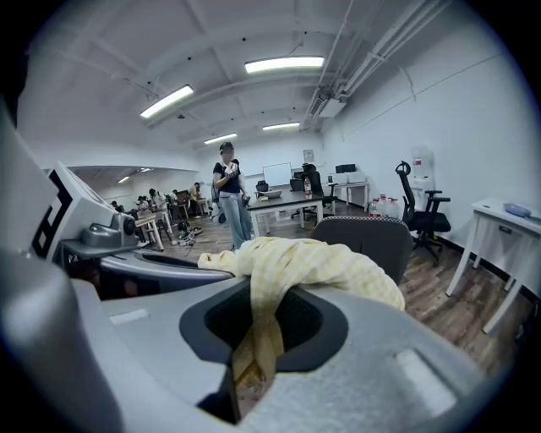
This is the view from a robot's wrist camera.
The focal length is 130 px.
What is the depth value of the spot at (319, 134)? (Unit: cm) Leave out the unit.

465.1

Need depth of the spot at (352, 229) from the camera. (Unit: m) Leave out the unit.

0.371

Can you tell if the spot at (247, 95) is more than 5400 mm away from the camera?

No

